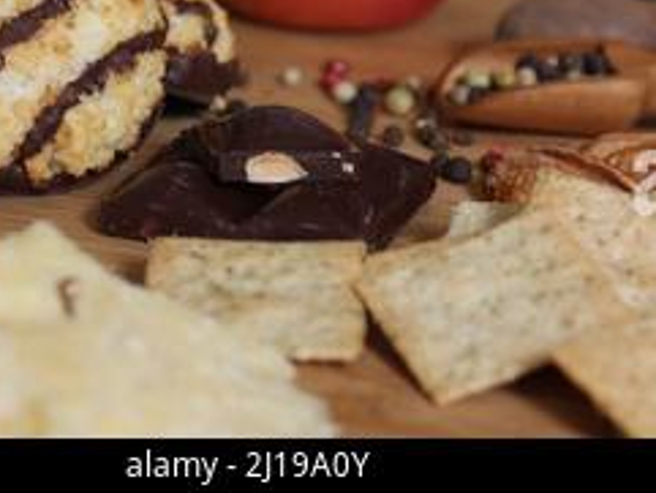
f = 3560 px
Input: How far would I have to move to get from the spot at pixel (44, 254) to the spot at pixel (12, 183) in a straight line in centimeters? Use a full sentence.
Output: The spot at pixel (44, 254) and the spot at pixel (12, 183) sit about 7.2 cm from each other.
Input: I'm wondering how far the coconut macaroon at pixel (9, 42) is from the dark chocolate piece at pixel (268, 205). (Unit: centimeters) Use a full sentence.
Output: The direct distance between the dark chocolate piece at pixel (268, 205) and the coconut macaroon at pixel (9, 42) works out to 6.3 cm.
Input: At what distance from the camera does the dark chocolate piece at pixel (268, 205) appear in centimeters? Use a full sentence.
Output: The distance between the camera and the dark chocolate piece at pixel (268, 205) comes out to 71.5 cm.
Input: Estimate the camera's range to the spot at pixel (44, 254). (Unit: centimeters) Use a full sentence.
Output: The depth of the spot at pixel (44, 254) is 66.0 cm.
